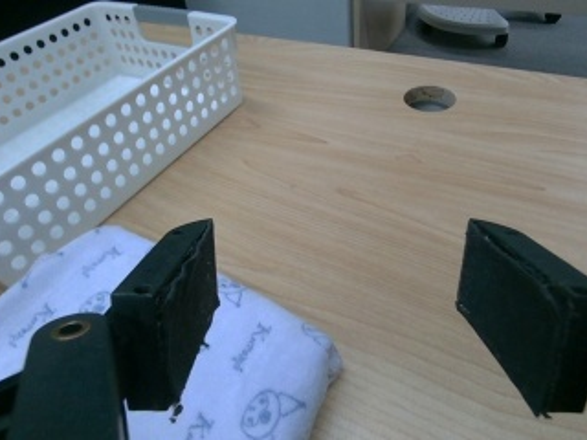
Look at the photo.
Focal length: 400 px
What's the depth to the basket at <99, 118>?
Estimated at 10.9 in.
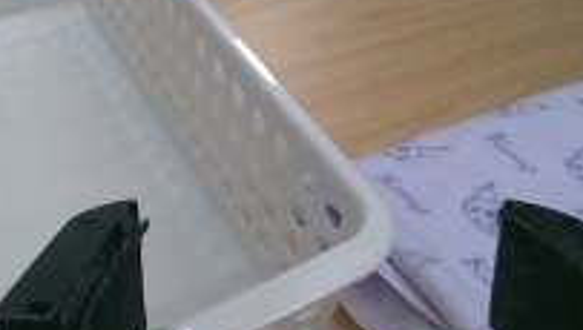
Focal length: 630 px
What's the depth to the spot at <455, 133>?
Estimated at 11.2 in.
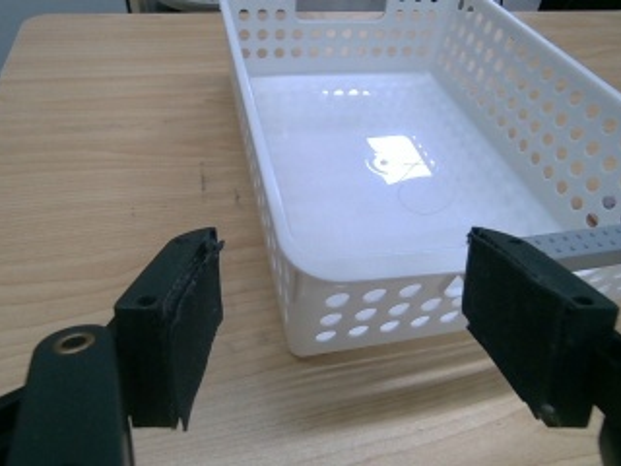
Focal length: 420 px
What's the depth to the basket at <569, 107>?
Estimated at 10.4 in.
